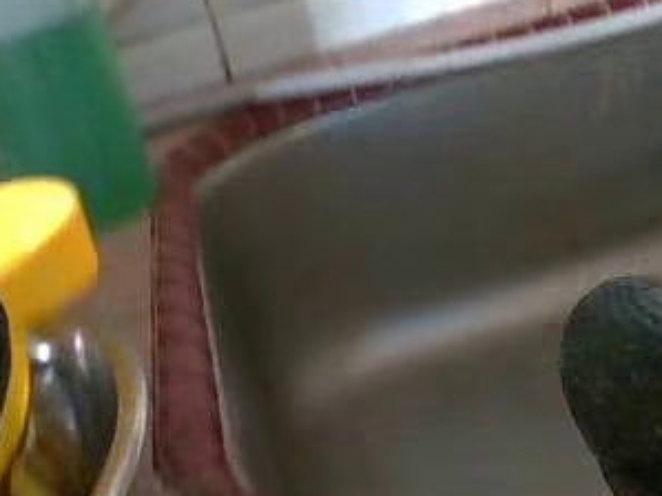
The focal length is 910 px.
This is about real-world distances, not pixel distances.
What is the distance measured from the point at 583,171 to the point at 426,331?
11.7 centimetres

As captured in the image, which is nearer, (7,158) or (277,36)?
(7,158)

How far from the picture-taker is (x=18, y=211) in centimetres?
19.3

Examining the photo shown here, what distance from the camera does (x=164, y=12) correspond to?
19.45 inches

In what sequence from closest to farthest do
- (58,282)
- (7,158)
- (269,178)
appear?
(58,282) → (7,158) → (269,178)

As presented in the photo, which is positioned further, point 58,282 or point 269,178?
point 269,178

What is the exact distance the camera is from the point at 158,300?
0.284 metres

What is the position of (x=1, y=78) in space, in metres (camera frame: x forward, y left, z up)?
(0.310, 0.120, 0.062)

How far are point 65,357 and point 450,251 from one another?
0.314m

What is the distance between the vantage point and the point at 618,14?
0.454 metres

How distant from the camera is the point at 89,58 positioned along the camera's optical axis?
325mm

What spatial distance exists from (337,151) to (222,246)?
9.1 cm

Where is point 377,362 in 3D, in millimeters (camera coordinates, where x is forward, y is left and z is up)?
(474, -23, -60)

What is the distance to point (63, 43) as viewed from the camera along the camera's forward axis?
0.314m

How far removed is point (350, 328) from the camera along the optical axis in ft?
1.545

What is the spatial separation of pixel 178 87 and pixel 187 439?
13.14 inches

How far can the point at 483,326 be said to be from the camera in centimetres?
48.9

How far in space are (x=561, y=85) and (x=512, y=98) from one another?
25 mm

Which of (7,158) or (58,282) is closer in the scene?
(58,282)

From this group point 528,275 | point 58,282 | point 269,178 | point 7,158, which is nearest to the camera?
point 58,282

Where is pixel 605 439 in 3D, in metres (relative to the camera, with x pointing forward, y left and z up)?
(0.095, -0.028, -0.020)

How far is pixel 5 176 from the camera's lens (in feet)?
1.086

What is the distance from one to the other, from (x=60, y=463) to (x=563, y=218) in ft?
1.198
